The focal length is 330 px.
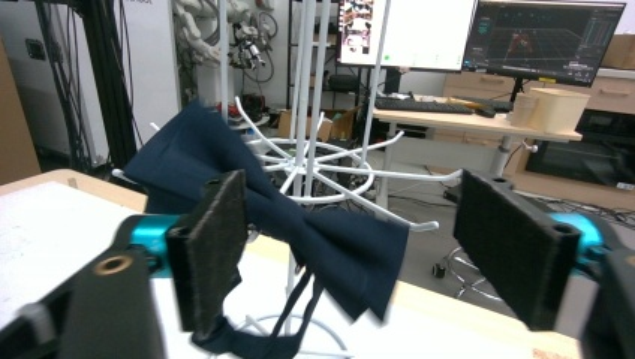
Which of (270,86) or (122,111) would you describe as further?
(270,86)

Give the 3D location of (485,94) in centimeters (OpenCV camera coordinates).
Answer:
(111.0, -55.3, 214.3)

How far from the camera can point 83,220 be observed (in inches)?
19.55

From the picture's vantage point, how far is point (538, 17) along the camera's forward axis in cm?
138.5

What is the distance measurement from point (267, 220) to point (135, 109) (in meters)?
2.38

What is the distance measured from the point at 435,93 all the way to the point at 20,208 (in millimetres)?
2424

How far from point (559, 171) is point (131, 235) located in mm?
2667

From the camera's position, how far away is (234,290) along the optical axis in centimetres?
38.3

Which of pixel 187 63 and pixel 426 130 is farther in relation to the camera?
pixel 187 63

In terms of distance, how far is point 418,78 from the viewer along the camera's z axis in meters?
2.46

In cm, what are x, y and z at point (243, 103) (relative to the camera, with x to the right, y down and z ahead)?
(-75.9, -75.9, 330.9)

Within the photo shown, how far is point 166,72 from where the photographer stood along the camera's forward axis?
7.470 ft

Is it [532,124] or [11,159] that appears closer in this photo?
[532,124]

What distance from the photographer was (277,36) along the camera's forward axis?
3245mm

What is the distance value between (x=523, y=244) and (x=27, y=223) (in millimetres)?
633

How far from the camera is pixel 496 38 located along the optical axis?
1482mm

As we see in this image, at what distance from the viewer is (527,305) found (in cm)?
7.2
